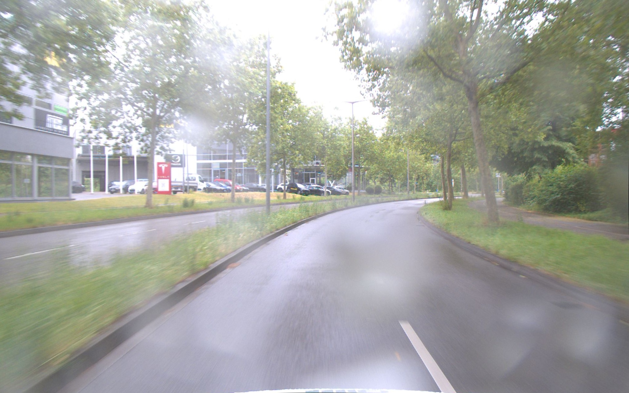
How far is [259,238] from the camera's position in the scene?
1555cm

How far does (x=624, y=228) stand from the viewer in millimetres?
20658

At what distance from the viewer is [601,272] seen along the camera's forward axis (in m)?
8.93

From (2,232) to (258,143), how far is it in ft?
143

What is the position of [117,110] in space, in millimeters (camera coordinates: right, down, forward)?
(-10782, -4220, 28258)

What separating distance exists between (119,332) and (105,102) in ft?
90.6

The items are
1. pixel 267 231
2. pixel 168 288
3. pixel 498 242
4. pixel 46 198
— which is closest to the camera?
pixel 168 288

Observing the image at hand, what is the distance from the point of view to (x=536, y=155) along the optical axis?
43.2 meters

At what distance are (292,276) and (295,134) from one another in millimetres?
48989

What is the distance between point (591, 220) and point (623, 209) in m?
2.10

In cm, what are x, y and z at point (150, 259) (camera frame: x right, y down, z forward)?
(-296, 111, 925)

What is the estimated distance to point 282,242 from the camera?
16.9 m

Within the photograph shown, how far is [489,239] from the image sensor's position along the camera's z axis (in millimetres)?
15365

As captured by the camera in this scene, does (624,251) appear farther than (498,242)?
No

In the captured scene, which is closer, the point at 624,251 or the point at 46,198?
the point at 624,251

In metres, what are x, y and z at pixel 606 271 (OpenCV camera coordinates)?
(5.05, 1.30, 9.30)

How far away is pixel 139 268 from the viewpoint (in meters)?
7.81

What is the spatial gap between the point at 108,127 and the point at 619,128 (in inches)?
1076

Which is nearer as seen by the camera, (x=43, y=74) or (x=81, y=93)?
(x=43, y=74)

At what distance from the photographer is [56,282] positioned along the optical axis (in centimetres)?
650

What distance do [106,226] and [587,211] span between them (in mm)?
25094

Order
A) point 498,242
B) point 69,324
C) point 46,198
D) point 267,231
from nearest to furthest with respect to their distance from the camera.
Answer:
point 69,324, point 498,242, point 267,231, point 46,198

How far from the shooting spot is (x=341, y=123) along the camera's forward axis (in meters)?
75.3
